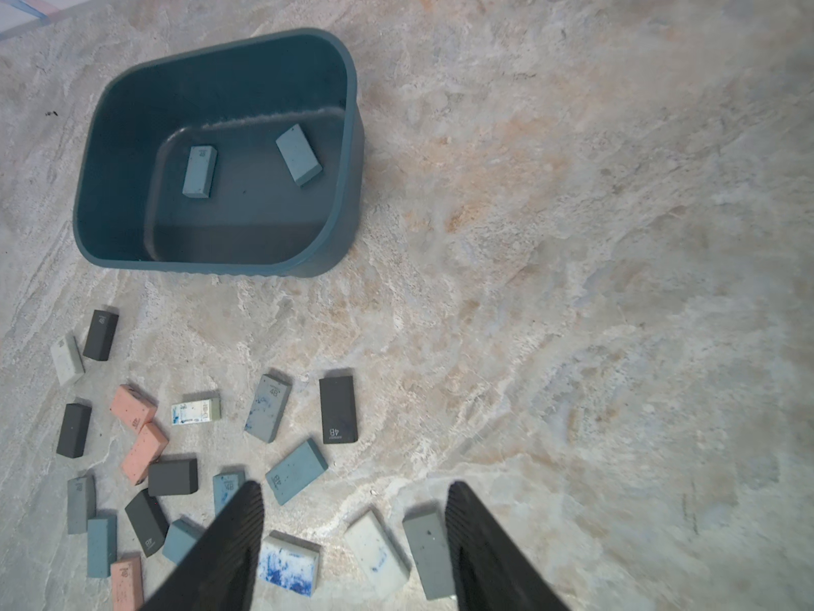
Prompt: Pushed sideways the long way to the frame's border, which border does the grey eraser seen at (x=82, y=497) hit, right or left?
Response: Right.

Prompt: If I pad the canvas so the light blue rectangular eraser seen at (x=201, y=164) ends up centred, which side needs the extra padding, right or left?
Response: Left.

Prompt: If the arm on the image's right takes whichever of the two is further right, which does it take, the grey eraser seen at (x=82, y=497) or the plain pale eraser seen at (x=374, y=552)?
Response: The plain pale eraser.

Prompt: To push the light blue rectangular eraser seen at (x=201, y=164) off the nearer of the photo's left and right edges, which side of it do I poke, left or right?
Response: Right.

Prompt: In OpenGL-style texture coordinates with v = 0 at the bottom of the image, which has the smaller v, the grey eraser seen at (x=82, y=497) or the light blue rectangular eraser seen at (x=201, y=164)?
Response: The grey eraser.

